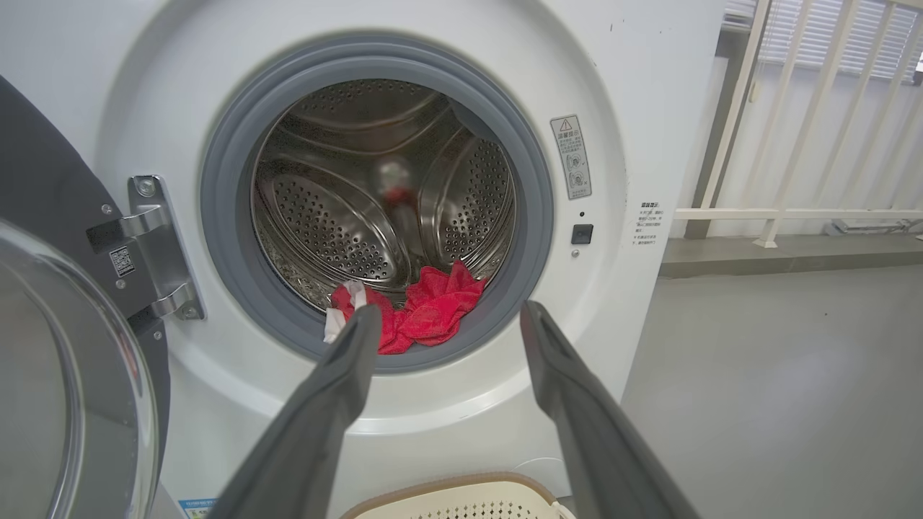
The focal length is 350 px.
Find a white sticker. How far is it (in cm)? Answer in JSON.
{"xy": [565, 125], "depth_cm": 33.0}
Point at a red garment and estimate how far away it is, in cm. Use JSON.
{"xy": [443, 296], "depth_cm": 44.5}
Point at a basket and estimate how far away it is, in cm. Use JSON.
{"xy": [498, 494], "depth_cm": 47.9}
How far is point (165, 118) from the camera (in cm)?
27.4
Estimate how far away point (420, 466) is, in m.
0.467
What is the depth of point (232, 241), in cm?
32.3
